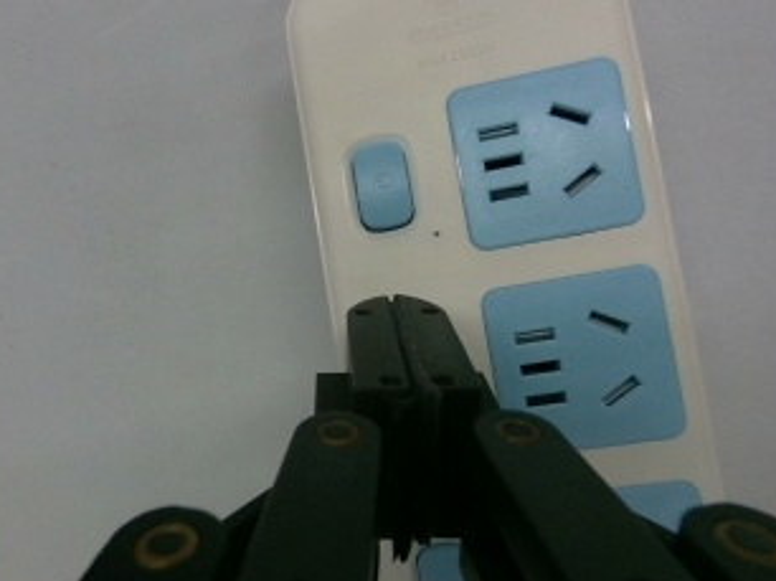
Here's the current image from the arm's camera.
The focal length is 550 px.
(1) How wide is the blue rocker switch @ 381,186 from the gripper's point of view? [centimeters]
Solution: 1.1 centimeters
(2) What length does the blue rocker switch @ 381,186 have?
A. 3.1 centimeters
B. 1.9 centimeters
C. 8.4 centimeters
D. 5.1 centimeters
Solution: B
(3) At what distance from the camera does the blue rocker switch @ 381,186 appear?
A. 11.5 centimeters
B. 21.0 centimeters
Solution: A
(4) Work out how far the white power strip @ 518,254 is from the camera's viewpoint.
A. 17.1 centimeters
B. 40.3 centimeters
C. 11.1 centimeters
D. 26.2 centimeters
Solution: C
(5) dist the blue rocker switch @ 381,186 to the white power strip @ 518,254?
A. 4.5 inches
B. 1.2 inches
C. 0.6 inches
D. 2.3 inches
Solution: B
